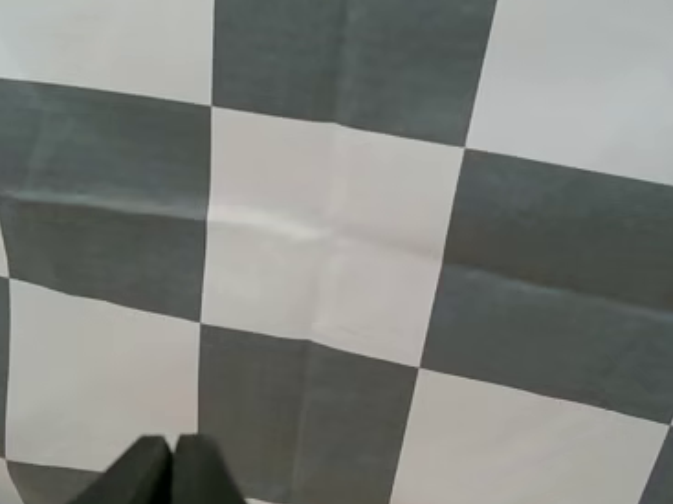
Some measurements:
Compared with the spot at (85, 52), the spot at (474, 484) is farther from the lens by 8.4 cm.
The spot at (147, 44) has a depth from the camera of 42.7 cm.
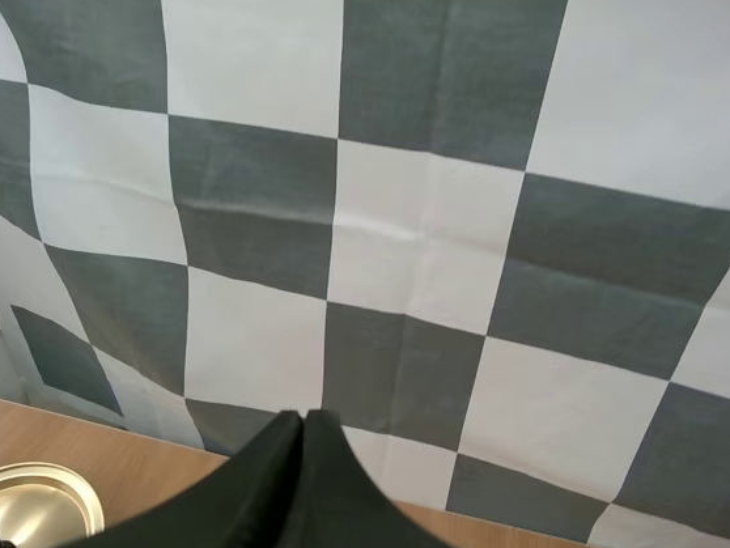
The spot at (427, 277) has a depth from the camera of 46.2 cm.
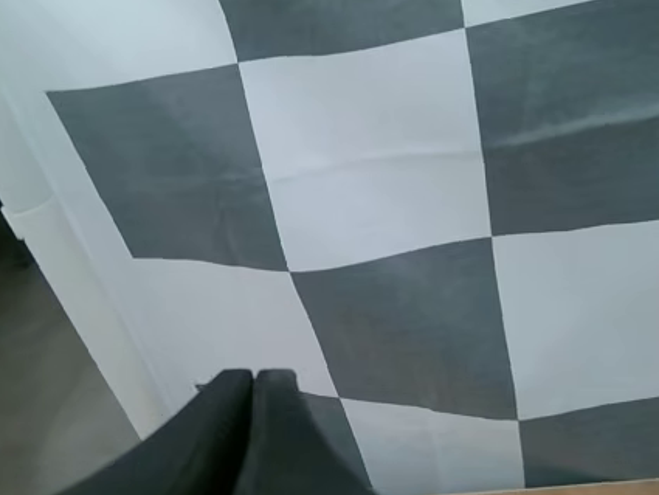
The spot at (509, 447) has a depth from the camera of 52.6 cm.
